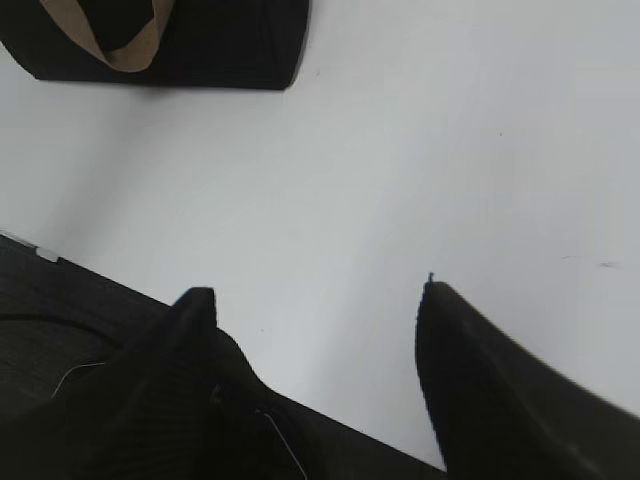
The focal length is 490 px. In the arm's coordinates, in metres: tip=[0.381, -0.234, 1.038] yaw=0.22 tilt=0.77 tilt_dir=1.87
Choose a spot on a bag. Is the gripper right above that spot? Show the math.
Bag: at (238, 44)
Spot straight below the gripper: (338, 372)
Offset right in the picture ≈ -0.072 m
Offset up in the picture ≈ 0.246 m
Picture right, in the arm's axes = (cos(yaw), sin(yaw)) = (cos(0.22), sin(0.22)) = (0.976, 0.218)
Picture up, in the arm's axes = (-sin(yaw), cos(yaw)) = (-0.218, 0.976)
Move = offset right × picture right + offset up × picture up = -0.072 × (0.976, 0.218) + 0.246 × (-0.218, 0.976) = (-0.124, 0.224) m
Target = tip + move = (0.381, -0.234) + (-0.124, 0.224) = (0.257, -0.010) m
Length of the move = √((-0.124)² + 0.224²) = 0.256 m
Lined up (within 0.02 m)? 0.256 ≥ 0.02, so no
